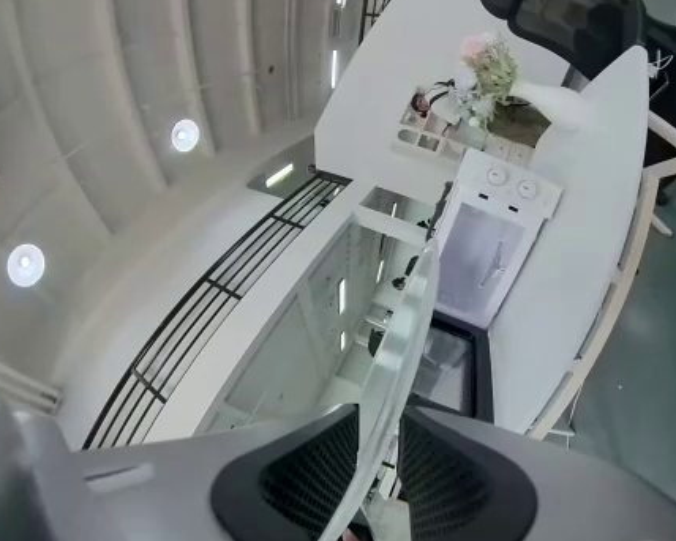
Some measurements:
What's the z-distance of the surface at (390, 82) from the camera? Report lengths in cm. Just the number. 269.5
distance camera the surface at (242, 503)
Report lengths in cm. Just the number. 4.2
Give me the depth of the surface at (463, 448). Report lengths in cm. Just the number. 5.7
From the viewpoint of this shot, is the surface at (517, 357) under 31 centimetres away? No
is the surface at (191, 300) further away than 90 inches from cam Yes
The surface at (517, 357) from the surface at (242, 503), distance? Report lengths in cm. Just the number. 54.7
